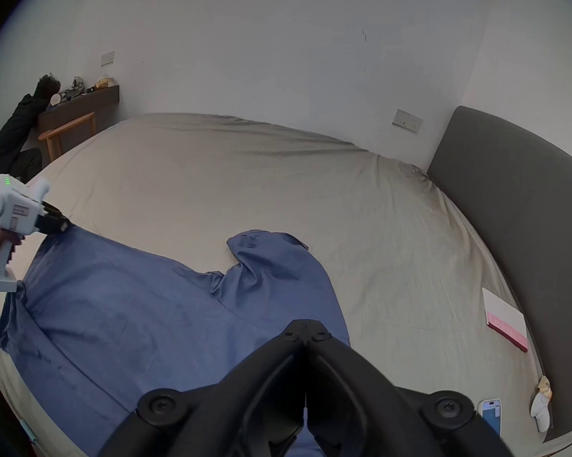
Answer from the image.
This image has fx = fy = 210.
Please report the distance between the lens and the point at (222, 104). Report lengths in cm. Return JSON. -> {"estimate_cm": 107.1}
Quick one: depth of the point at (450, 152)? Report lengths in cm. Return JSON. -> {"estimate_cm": 84.1}
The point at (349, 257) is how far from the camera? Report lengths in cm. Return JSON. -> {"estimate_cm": 41.1}
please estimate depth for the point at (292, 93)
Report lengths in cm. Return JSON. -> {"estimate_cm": 99.1}
